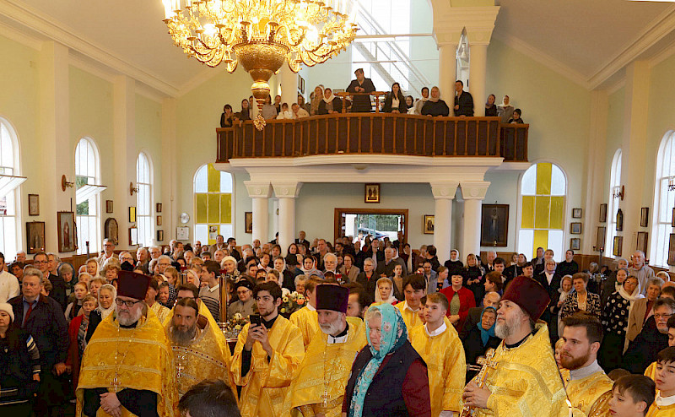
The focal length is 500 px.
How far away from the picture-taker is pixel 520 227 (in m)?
16.6

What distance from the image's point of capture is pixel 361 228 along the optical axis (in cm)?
1739

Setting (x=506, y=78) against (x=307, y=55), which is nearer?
(x=307, y=55)

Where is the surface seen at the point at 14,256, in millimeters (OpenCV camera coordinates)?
(-7696, 1137, 11883)

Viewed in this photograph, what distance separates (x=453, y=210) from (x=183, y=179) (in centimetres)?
999

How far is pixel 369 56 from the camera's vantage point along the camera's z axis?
19016 mm

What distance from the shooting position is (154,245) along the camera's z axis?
58.6ft

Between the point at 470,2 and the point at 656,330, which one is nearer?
the point at 656,330

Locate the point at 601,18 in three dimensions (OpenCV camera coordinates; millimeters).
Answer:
(6230, -4496, 11773)

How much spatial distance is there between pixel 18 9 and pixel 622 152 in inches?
587

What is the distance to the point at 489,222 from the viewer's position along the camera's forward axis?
16531 mm

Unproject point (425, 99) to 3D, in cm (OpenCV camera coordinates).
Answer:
(234, -290, 1320)

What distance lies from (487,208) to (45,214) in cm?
1290

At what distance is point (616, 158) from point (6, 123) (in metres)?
16.3

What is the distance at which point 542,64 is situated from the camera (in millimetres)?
16219

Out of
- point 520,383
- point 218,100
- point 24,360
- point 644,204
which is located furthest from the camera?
point 218,100

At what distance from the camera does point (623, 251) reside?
1251cm

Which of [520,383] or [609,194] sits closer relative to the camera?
[520,383]

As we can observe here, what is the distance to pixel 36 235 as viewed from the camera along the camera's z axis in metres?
12.1

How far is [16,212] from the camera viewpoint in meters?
11.8

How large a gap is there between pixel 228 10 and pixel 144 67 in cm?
1082

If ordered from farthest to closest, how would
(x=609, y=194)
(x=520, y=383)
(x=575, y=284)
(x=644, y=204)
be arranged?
(x=609, y=194) → (x=644, y=204) → (x=575, y=284) → (x=520, y=383)

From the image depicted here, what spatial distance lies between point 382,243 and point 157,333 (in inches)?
397
